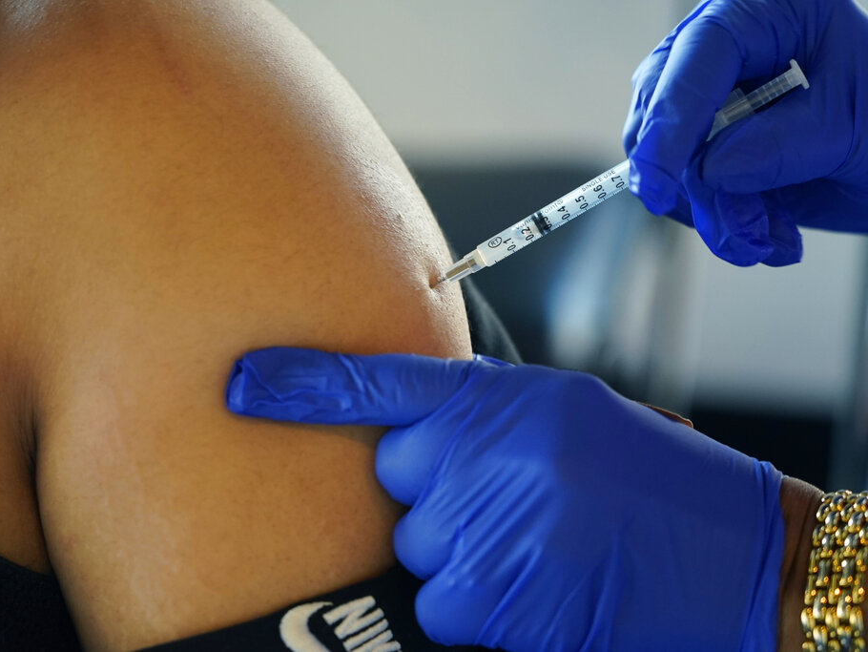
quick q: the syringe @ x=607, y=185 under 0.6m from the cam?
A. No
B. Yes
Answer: B
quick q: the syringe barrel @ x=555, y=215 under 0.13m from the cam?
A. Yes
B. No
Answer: B
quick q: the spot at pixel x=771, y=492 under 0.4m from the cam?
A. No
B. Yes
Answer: B
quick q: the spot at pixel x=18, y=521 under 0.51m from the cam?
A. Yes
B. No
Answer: A
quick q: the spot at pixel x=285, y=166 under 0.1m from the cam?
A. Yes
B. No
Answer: B
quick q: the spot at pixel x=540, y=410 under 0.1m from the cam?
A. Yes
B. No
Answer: B
